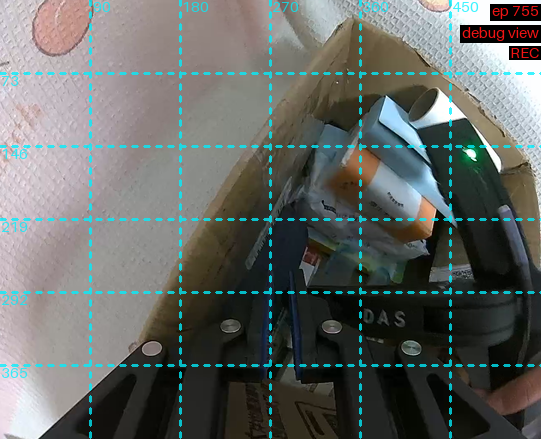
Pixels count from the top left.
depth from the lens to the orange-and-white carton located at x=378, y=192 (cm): 21
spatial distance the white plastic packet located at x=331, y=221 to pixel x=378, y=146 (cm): 9
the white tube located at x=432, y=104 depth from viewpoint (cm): 18
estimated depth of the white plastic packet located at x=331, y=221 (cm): 25
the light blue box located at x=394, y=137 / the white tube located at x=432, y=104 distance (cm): 5
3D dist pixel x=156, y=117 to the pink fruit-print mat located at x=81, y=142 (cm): 10
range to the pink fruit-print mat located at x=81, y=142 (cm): 20
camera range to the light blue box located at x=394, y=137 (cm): 19
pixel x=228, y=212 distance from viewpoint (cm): 11
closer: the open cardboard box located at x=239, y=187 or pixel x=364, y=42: open cardboard box located at x=239, y=187
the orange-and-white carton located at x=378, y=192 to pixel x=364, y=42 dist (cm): 14
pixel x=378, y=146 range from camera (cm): 20
